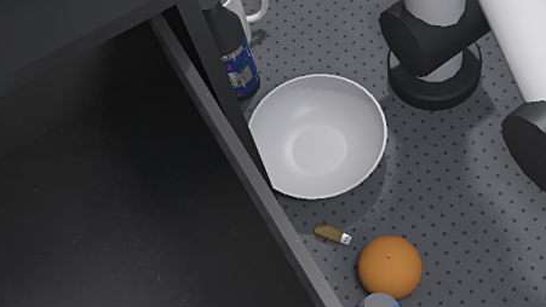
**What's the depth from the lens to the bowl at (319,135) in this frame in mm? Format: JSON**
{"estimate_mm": 1013}

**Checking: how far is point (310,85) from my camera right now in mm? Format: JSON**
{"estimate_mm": 1015}

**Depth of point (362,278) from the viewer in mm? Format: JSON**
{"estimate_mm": 872}

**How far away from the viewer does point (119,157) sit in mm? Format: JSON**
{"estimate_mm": 638}

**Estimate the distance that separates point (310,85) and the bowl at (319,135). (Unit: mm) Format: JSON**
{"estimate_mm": 69}

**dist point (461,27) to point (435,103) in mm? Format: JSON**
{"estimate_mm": 126}

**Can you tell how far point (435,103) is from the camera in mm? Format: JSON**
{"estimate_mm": 984}

